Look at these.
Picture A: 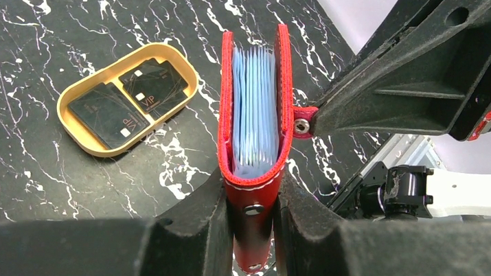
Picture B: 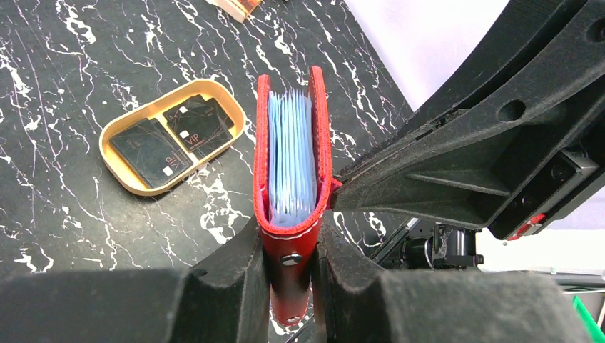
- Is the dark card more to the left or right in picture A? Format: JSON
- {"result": "left"}
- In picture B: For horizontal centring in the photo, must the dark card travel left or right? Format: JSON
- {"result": "right"}
